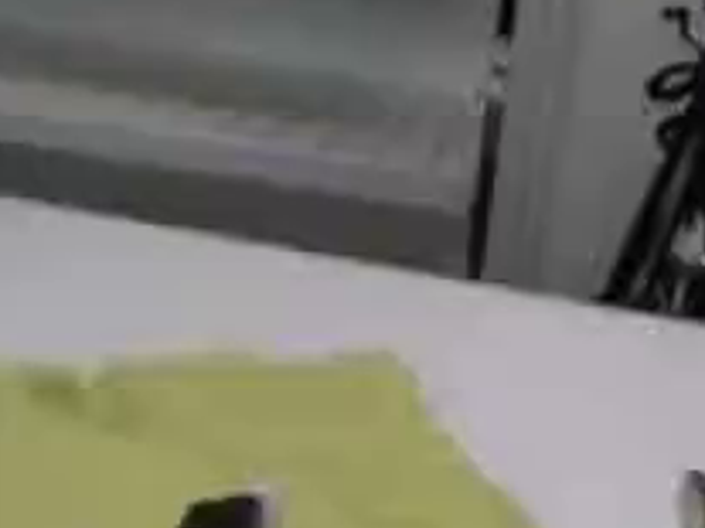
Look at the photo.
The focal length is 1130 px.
The distance between the camera and point (x=301, y=45) comes out to 1.54 m.
Looking through the camera, point (x=124, y=148) is about 1.24 m away.
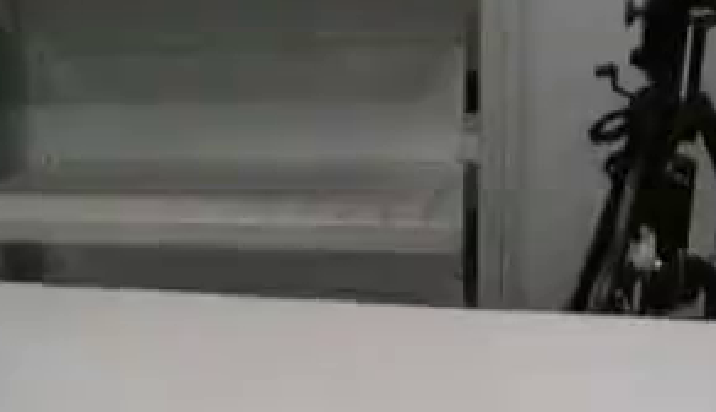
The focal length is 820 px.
The distance between the camera and point (x=435, y=77) comes out to 1.38 m.
Looking through the camera, point (x=472, y=153) is about 0.92 m away.
